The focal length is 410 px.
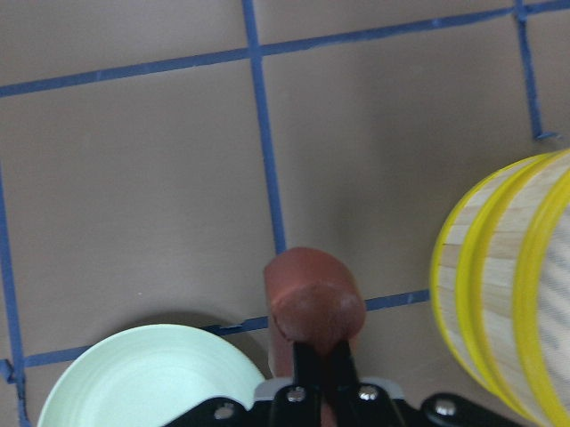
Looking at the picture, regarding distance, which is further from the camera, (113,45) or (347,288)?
(113,45)

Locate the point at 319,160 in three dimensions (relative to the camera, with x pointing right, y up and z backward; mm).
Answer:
(29, 49, -373)

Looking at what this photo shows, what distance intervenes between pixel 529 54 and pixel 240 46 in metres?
0.267

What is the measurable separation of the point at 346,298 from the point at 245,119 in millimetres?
259

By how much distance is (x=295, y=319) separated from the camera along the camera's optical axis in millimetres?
146

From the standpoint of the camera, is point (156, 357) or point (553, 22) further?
point (553, 22)

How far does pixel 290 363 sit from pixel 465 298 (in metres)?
0.207

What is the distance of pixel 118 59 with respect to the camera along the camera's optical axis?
0.373 metres

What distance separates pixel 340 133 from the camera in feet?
1.227

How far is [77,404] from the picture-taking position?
0.348 meters

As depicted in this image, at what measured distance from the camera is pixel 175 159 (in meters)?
0.371

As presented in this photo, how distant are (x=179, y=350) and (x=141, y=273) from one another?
75 millimetres

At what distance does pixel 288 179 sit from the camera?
372mm

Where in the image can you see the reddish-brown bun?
(313, 297)

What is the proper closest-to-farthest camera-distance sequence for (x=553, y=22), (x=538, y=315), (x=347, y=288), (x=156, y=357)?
(x=347, y=288) < (x=538, y=315) < (x=156, y=357) < (x=553, y=22)

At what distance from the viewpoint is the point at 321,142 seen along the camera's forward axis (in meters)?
0.373

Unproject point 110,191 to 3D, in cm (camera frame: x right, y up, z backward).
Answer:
(-15.7, 2.1, -36.9)

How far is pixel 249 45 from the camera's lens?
37.6 cm
